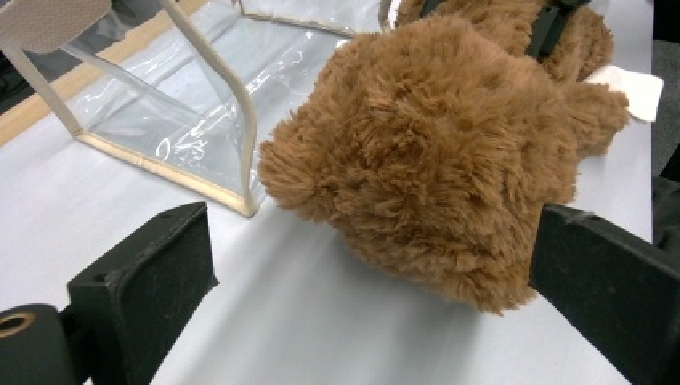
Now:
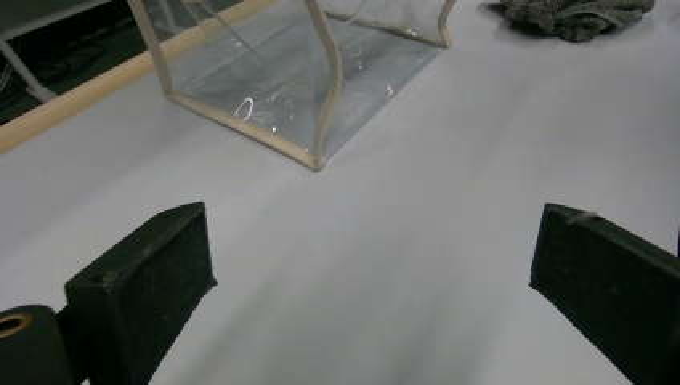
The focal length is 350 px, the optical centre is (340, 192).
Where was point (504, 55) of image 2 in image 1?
hidden
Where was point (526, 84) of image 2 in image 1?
hidden
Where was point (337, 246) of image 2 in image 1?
[273, 312]
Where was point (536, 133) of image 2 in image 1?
hidden
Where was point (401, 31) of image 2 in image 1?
[338, 32]
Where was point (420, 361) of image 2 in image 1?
out of view
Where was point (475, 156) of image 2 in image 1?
hidden
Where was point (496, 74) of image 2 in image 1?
hidden
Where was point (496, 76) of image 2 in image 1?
hidden
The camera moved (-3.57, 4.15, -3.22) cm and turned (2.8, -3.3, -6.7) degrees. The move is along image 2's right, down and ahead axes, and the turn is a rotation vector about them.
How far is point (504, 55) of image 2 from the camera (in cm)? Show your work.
In image 1: hidden, so can't triangulate
Depth by eye ≈ 39.2 cm
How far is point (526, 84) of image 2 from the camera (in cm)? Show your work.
In image 1: hidden, so can't triangulate
Depth by eye ≈ 35.5 cm
